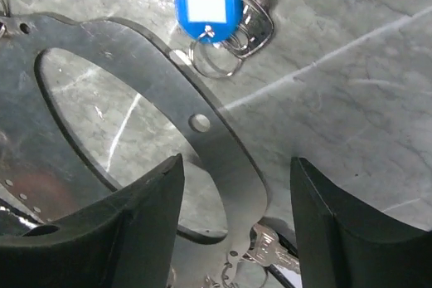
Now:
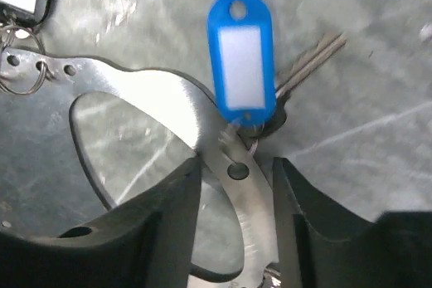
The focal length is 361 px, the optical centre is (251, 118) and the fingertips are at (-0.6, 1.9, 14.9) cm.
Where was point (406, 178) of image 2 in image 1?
out of view
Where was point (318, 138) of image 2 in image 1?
[316, 53]
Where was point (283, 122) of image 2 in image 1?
[272, 36]
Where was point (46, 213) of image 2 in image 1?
[38, 172]
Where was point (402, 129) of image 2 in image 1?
[419, 35]
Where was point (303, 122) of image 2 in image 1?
[296, 34]
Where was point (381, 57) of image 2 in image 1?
out of view
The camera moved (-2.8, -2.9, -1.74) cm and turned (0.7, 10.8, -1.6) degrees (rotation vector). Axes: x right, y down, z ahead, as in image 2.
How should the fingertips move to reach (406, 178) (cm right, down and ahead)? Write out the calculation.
In image 1: out of view, so can't triangulate
Depth by eye ≈ 15.7 cm
Right of the camera = (x - centre x) × depth / focal length = (406 - 251) × 15.7 / 361 = 6.7 cm
Down from the camera = (y - centre y) × depth / focal length = (178 - 118) × 15.7 / 361 = 2.6 cm
Offset = (right, down, depth) - fingertips = (6.7, 2.6, 15.7) - (-0.6, 1.9, 14.9) = (7.3, 0.7, 0.8) cm
If I closed now, would that point be between the fingertips? no
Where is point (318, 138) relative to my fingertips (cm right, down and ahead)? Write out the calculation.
In image 1: (316, 53)
Lens distortion: small
Without the rotation = (316, 53) rotated by (-0.7, -10.8, 1.6) degrees = (249, 59)
Parallax in y = 59 - 138 = -79 px
Pixels from centre = 59 - 118 = -59 px
Depth = (focal length × move down - pixels from centre × move ahead) / parallax = (361 × (-2.9) - (-59) × (-1.74)) / (-79) = (-1046.9 - 102.66) / (-79) = -1149.56 / (-79) = 14.6 cm
Right of the camera = (x - centre x) × depth / focal length = (318 - 251) × 14.6 / 361 = 2.7 cm
Down from the camera = (y - centre y) × depth / focal length = (138 - 118) × 14.6 / 361 = 0.8 cm
Offset = (right, down, depth) - fingertips = (2.7, 0.8, 14.6) - (-0.6, 1.9, 14.9) = (3.3, -1.1, -0.3) cm
If I closed now, would that point be between the fingertips? maybe
